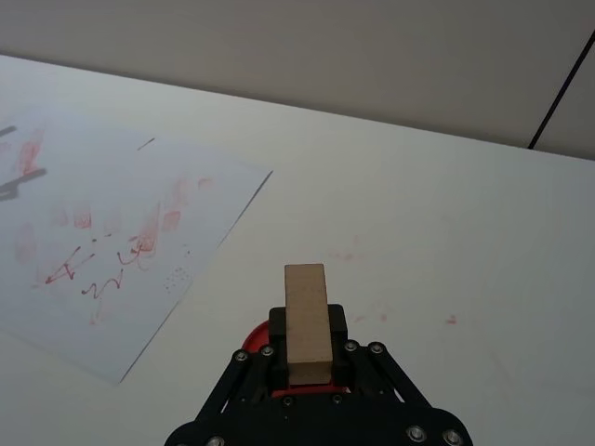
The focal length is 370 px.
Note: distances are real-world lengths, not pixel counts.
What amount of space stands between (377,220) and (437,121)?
0.152 m

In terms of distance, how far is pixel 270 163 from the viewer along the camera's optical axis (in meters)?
0.343

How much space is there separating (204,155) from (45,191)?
140 mm

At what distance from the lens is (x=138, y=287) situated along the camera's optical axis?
10.02 inches

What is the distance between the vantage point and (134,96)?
0.408m

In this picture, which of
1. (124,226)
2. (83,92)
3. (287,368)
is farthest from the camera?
(83,92)

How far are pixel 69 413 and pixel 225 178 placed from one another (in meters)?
0.204

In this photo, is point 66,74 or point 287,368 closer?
point 287,368

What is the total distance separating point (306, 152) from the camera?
1.156 feet

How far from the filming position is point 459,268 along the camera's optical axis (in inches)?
10.53

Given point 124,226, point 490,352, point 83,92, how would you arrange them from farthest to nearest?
1. point 83,92
2. point 124,226
3. point 490,352

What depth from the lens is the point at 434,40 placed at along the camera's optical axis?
12.61 inches

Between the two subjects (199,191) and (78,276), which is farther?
(199,191)

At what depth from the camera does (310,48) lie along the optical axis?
0.362m

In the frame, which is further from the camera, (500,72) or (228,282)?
(500,72)

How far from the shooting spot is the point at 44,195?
31.1 cm

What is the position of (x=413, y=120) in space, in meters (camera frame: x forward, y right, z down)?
(0.385, 0.124, -0.109)

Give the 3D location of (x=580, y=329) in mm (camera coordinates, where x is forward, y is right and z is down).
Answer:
(237, 186, 69)

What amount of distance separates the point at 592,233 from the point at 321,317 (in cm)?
26.7

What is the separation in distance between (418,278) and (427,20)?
22.0 centimetres

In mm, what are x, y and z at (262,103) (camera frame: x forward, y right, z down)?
(401, -36, -132)

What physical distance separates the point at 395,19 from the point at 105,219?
29.9 centimetres

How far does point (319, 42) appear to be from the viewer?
1.160 ft
